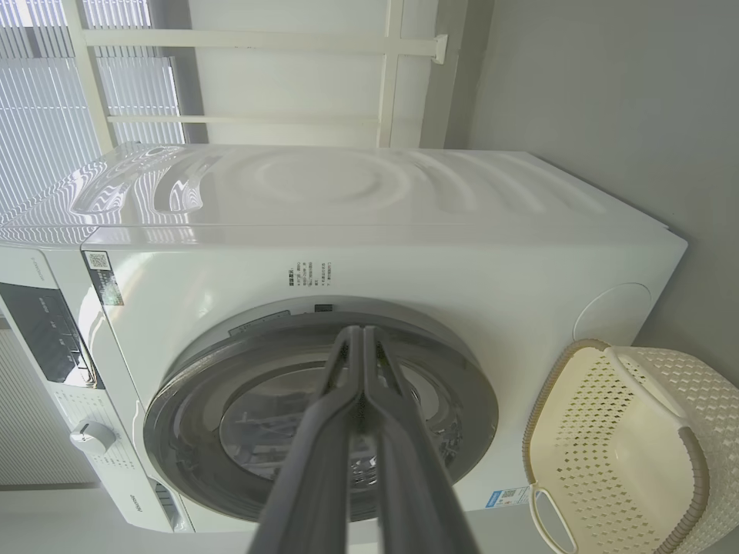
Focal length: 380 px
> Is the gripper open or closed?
Closed, or very nearly so
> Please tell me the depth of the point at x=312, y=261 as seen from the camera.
Maybe 41.4 cm.
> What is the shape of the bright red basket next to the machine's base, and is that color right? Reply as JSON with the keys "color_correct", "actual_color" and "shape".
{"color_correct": false, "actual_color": "cream", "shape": "open-topped with rounded corners"}
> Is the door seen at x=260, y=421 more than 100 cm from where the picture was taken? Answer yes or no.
No.
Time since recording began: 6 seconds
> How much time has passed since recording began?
6 seconds have passed since recording began.
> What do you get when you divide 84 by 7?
Dividing 84 by 7 gives 12.
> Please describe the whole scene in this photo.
The view is turned on its side and shows a white front-loading washing machine with a round, dark-rimmed door. A cream-colored perforated basket sits near its base, and a pale frame and a plain wall are visible around it. Gray gripper fingers reach into the view in front of the machine.
